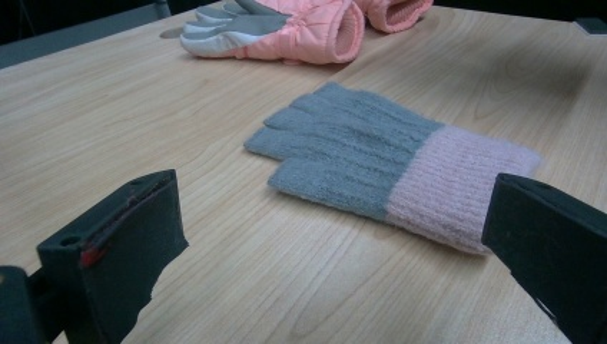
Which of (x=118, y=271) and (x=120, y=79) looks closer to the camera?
(x=118, y=271)

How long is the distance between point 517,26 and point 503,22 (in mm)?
19

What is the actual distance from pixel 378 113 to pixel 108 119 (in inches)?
8.60

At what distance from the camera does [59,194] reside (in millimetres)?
191

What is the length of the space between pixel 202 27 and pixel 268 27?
9.2 centimetres

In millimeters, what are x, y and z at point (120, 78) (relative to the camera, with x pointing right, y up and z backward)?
(-190, 98, -322)

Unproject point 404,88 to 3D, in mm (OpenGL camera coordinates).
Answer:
(83, 70, -257)

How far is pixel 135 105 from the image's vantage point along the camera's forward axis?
0.892 ft

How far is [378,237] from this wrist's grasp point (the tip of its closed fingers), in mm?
50

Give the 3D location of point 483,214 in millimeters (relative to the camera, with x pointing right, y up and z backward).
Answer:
(76, -18, -132)

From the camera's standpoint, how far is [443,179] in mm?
150

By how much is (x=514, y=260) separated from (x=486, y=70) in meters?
0.243

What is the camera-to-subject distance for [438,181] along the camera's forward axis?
150 mm

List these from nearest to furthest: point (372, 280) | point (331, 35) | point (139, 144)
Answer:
point (372, 280)
point (139, 144)
point (331, 35)

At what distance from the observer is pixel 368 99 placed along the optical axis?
0.221 meters

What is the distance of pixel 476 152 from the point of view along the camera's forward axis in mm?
163

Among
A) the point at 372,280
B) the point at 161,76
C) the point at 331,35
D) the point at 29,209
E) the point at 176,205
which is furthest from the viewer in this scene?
the point at 161,76

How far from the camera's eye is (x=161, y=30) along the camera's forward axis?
43.4 centimetres

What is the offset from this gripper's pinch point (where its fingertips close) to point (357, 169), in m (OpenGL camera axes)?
(0.020, 0.009, -0.056)

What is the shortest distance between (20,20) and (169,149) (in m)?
1.274

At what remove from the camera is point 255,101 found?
0.853ft

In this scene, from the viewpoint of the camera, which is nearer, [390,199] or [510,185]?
[510,185]

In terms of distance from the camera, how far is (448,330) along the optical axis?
116 mm

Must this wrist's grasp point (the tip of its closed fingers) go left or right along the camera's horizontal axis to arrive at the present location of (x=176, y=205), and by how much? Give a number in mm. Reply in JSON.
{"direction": "left", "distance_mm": 47}

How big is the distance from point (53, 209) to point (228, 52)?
0.700 feet

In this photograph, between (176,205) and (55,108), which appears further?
(55,108)

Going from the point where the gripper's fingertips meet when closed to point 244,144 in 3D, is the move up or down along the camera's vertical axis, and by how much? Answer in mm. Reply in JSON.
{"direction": "up", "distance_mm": 26}
